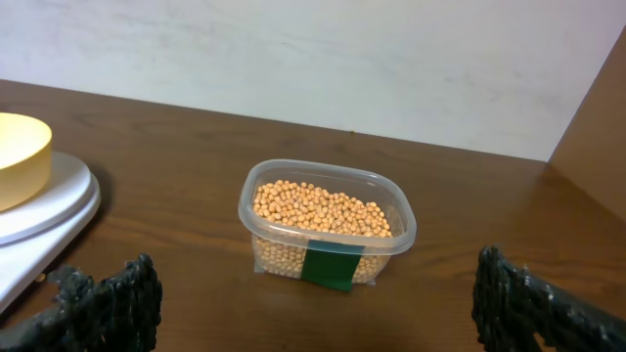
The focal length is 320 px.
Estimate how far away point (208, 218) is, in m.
0.35
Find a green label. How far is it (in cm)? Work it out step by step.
Location: (329, 268)
Edges: (305, 256), (355, 269)
Size in pixels = √((355 − 305)² + (269 − 256)²) = 52 px
Physical size ≈ 4.6 cm
Distance = focal length × physical size / size in pixels = 320 × 4.6 / 52 = 28.3 cm
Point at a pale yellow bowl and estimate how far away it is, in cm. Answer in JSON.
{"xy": [24, 132], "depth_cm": 29.6}
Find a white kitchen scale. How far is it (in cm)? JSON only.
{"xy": [42, 224], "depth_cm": 26.3}
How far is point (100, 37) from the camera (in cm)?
52.8
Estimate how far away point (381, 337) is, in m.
0.26
